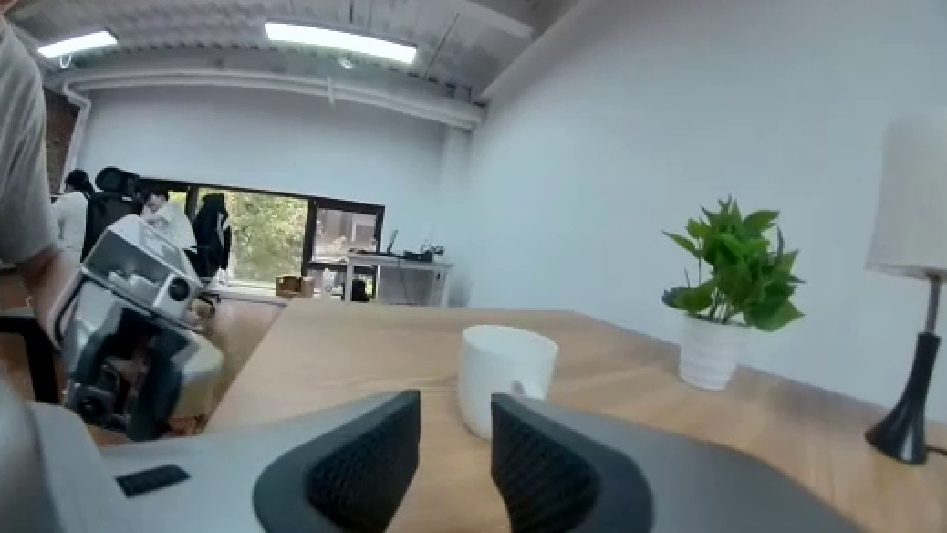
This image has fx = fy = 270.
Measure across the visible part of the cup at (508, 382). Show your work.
Real size ≈ 7.0 cm
Edge pixels: (458, 382), (550, 382)
Apparent size = 550 − 458 = 92 px
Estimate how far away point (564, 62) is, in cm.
162.0
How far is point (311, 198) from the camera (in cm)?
319.4
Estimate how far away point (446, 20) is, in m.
2.114
